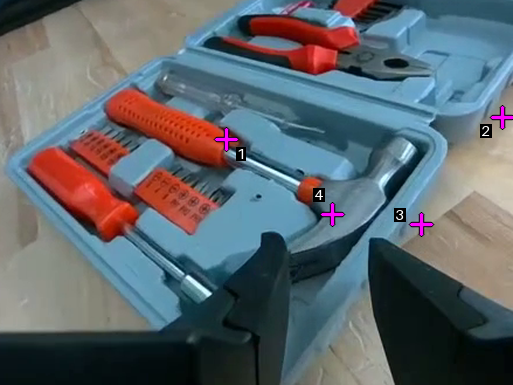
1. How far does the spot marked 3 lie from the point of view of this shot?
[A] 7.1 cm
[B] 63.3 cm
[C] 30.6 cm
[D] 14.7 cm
D
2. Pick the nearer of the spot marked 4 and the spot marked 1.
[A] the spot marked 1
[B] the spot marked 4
B
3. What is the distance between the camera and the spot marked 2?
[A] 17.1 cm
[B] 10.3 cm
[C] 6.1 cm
A
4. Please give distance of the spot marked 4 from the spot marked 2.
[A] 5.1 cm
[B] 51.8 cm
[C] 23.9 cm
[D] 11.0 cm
D
